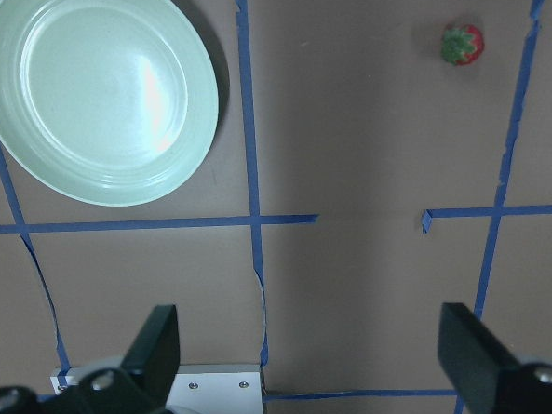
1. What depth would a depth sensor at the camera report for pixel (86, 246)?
Somewhere near 45 centimeters.
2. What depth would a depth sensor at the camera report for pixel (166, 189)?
40 centimeters or so.
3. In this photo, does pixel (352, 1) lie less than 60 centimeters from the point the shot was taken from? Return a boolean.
true
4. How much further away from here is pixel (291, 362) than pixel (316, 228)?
By about 8 centimeters.
